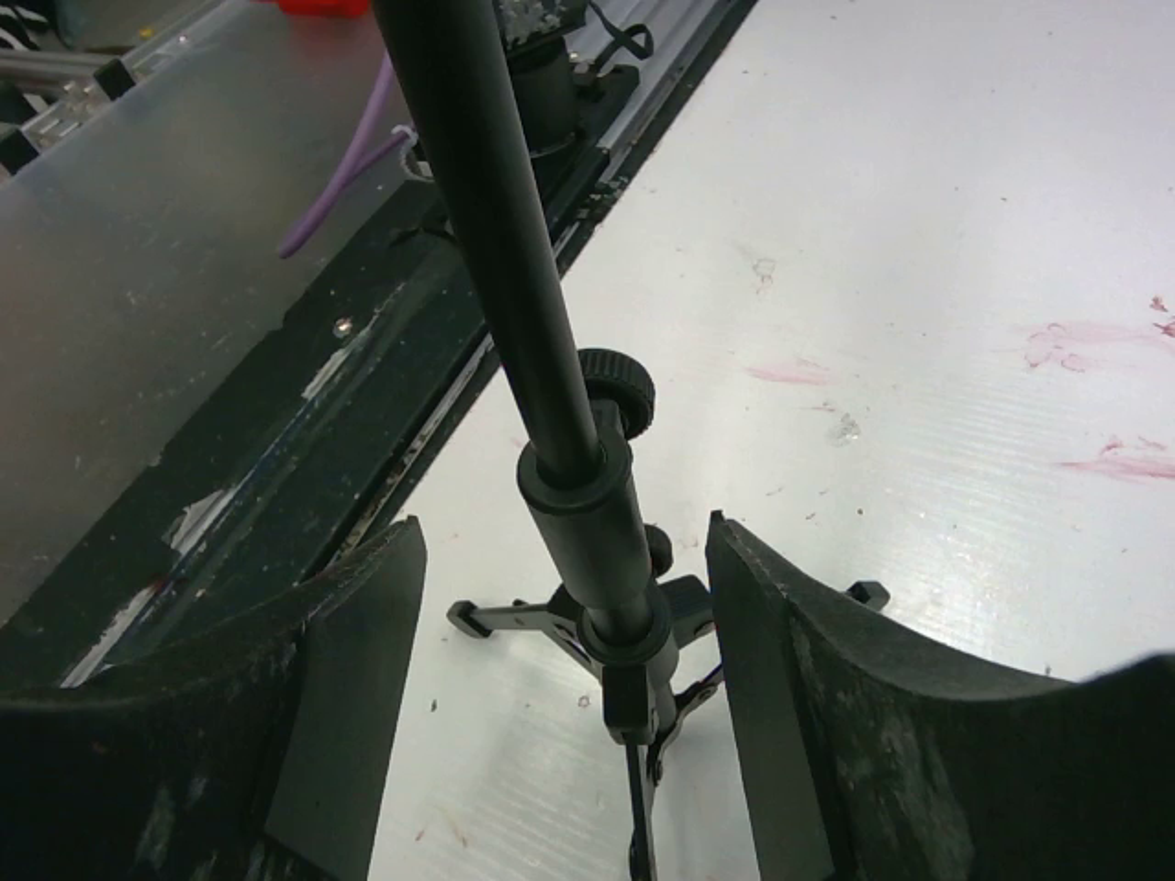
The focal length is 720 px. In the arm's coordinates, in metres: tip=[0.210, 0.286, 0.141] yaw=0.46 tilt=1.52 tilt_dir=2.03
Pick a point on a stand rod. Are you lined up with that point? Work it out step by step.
Stand rod: pixel (443, 41)
Where the gripper would land, going straight down: (563, 539)
Gap right in the image: about 0.008 m (as if seen from straight overhead; perspective puts the point's pixel left of the landing spot)
Gap up in the image: about -0.003 m
Image right, in the arm's axes = (cos(yaw), sin(yaw)) = (cos(0.46), sin(0.46)) = (0.896, 0.444)
Image up, in the arm's axes = (-sin(yaw), cos(yaw)) = (-0.444, 0.896)
Move = gap right * image right + gap up * image up = 0.008 * (0.896, 0.444) + (-0.003) * (-0.444, 0.896) = (0.009, 0.001) m
New position = tip + move = (0.210, 0.286) + (0.009, 0.001) = (0.219, 0.287) m
Distance to move = sqrt(0.009^2 + 0.001^2) = 0.009 m
Lined up (within 0.02 m)? 0.009 < 0.02, so yes
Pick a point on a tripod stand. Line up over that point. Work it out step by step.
Tripod stand: pixel (584, 402)
Where the gripper would land, going straight down: (563, 539)
Gap right in the image: about 0.013 m
Gap up in the image: about -0.003 m
Image right, in the arm's axes = (cos(yaw), sin(yaw)) = (cos(0.46), sin(0.46)) = (0.896, 0.444)
Image up, in the arm's axes = (-sin(yaw), cos(yaw)) = (-0.444, 0.896)
Move = gap right * image right + gap up * image up = 0.013 * (0.896, 0.444) + (-0.003) * (-0.444, 0.896) = (0.013, 0.003) m
New position = tip + move = (0.210, 0.286) + (0.013, 0.003) = (0.223, 0.289) m
Distance to move = sqrt(0.013^2 + 0.003^2) = 0.013 m
Lined up already (within 0.02 m)? 0.013 < 0.02, so yes
